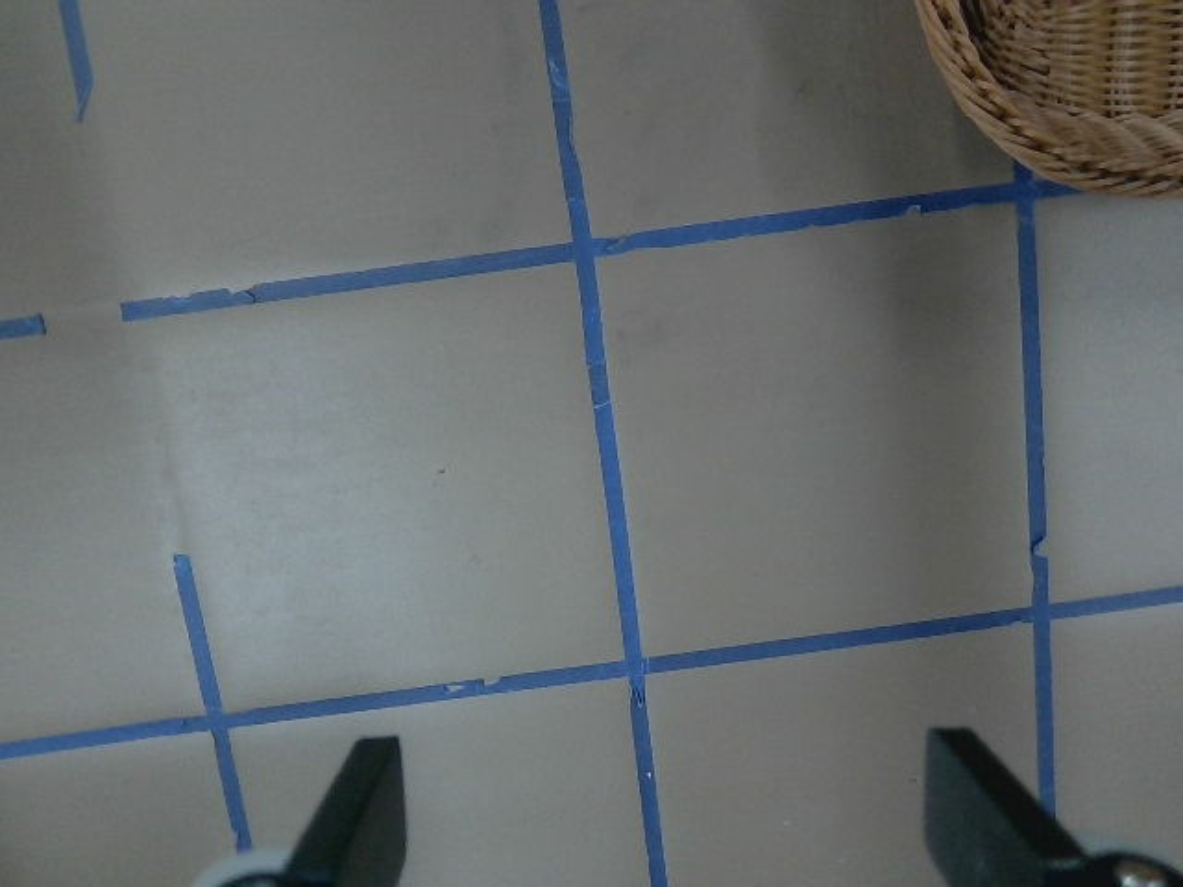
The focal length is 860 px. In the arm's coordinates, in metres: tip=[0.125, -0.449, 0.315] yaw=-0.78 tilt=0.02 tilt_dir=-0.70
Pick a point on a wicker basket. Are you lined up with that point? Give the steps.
Wicker basket: at (1069, 82)
Where the gripper would land: (610, 492)
Offset right in the picture ≈ 0.236 m
Offset up in the picture ≈ 0.207 m
Picture right, in the arm's axes = (cos(yaw), sin(yaw)) = (cos(-0.78), sin(-0.78)) = (0.711, -0.703)
Picture up, in the arm's axes = (-sin(yaw), cos(yaw)) = (0.703, 0.711)
Move = offset right × picture right + offset up × picture up = 0.236 × (0.711, -0.703) + 0.207 × (0.703, 0.711) = (0.313, -0.019) m
New position = tip + move = (0.125, -0.449) + (0.313, -0.019) = (0.438, -0.468) m
Length of the move = √(0.313² + (-0.019)²) = 0.314 m
Lined up (within 0.02 m)? 0.314 ≥ 0.02, so no
